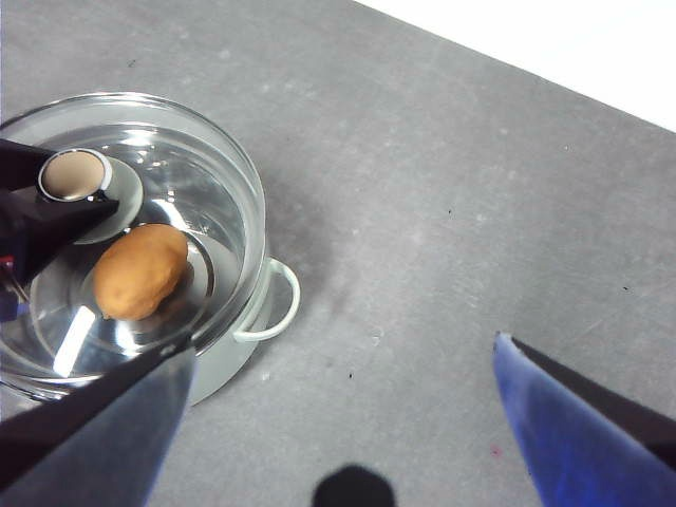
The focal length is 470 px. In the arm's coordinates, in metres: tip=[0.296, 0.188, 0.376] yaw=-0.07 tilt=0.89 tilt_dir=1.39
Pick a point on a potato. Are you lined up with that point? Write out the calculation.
Potato: at (141, 271)
Going straight down, the gripper lands at: (286, 468)
Error right in the picture ≈ -0.137 m
Error up in the picture ≈ 0.138 m
Picture right, in the arm's axes = (cos(yaw), sin(yaw)) = (cos(-0.07), sin(-0.07)) = (0.998, -0.070)
Picture up, in the arm's axes = (-sin(yaw), cos(yaw)) = (0.070, 0.998)
Move = error right * picture right + error up * picture up = -0.137 * (0.998, -0.070) + 0.138 * (0.070, 0.998) = (-0.127, 0.147) m
Goal = tip + move = (0.296, 0.188) + (-0.127, 0.147) = (0.169, 0.335) m
Length of the move = sqrt((-0.127)^2 + 0.147^2) = 0.194 m
Lined up (within 0.02 m)? 0.194 >= 0.02, so no
